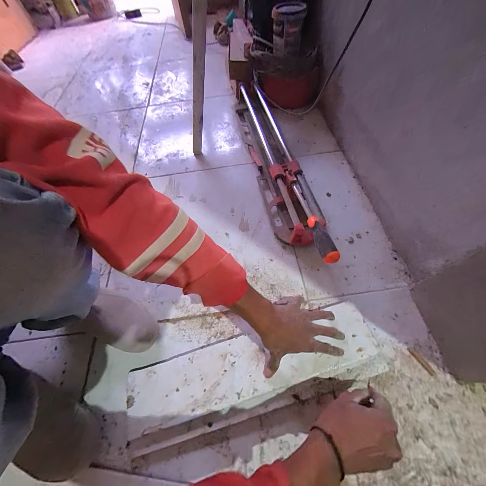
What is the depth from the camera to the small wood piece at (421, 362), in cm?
40.1
